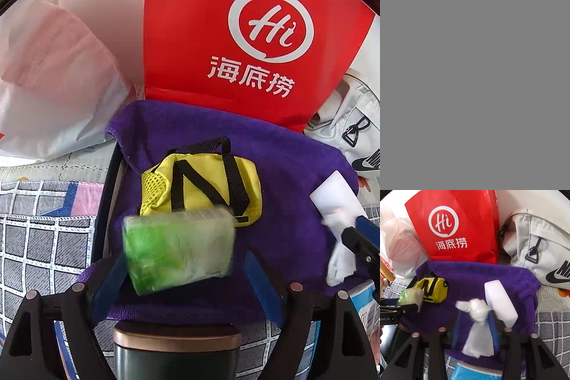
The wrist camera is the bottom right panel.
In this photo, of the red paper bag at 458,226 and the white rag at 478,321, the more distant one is the red paper bag.
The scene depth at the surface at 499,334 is 6.5 cm.
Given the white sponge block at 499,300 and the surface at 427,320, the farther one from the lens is the surface at 427,320.
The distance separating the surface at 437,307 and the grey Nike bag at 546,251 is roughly 28.1 cm.
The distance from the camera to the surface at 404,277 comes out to 27.9 cm.
